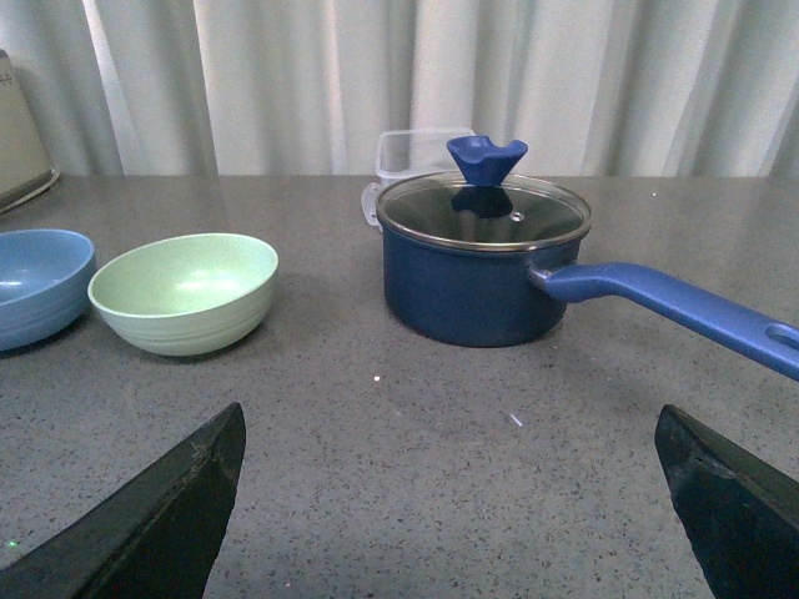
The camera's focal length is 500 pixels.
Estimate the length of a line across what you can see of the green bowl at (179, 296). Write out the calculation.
Physical size: about 12.6 cm
Edge pixels: (89, 294), (272, 294)
Size in the image = 272 - 89 = 183 px
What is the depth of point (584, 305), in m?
0.442
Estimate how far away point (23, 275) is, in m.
0.448
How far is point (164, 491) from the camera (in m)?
0.073
